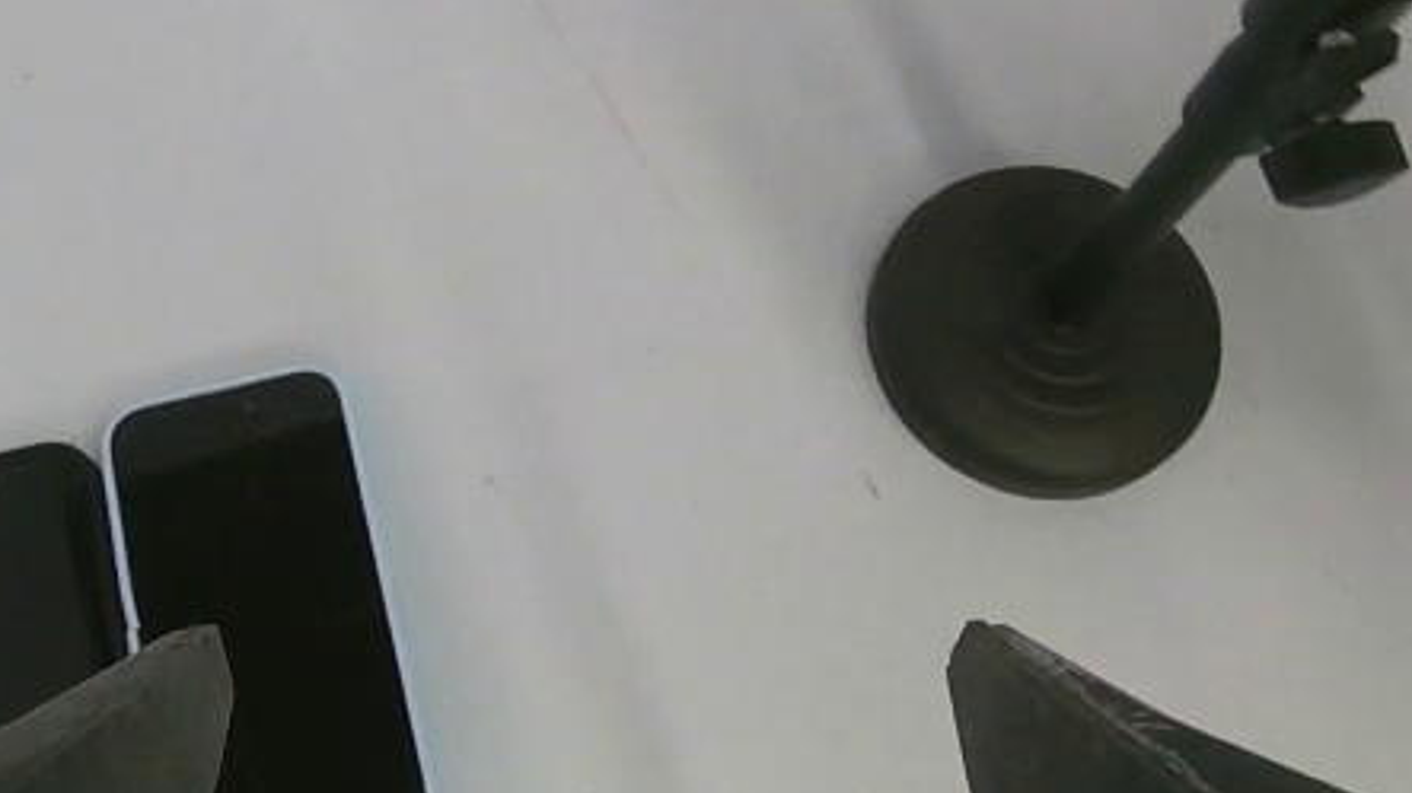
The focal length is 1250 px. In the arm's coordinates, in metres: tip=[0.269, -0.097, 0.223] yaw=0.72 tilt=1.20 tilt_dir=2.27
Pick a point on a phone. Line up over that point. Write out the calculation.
Phone: pixel (247, 539)
Spot straight below the gripper: (574, 787)
Error right in the picture ≈ -0.095 m
Error up in the picture ≈ 0.070 m
Picture right, in the arm's axes = (cos(yaw), sin(yaw)) = (cos(0.72), sin(0.72)) = (0.752, 0.659)
Picture up, in the arm's axes = (-sin(yaw), cos(yaw)) = (-0.659, 0.752)
Move = error right × picture right + error up × picture up = -0.095 × (0.752, 0.659) + 0.070 × (-0.659, 0.752) = (-0.118, -0.010) m
New position = tip + move = (0.269, -0.097) + (-0.118, -0.010) = (0.151, -0.107) m
Length of the move = √((-0.118)² + (-0.010)²) = 0.118 m
Lined up to begin with (within 0.02 m)? 0.118 ≥ 0.02, so no
